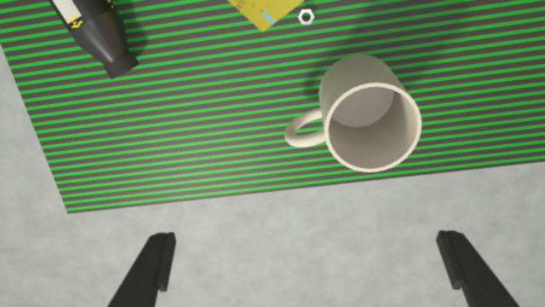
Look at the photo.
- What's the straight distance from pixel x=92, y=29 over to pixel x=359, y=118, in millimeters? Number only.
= 259
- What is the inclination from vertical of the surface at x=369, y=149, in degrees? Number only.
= 0
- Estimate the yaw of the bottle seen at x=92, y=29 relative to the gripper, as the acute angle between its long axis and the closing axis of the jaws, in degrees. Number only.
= 64
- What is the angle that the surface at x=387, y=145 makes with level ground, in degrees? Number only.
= 90
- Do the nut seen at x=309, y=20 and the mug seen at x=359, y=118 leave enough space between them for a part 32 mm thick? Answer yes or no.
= yes
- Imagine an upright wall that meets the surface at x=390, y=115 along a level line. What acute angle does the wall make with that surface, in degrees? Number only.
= 0
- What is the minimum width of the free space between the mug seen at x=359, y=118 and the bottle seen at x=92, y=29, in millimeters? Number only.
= 149
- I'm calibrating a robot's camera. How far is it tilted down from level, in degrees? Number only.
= 65
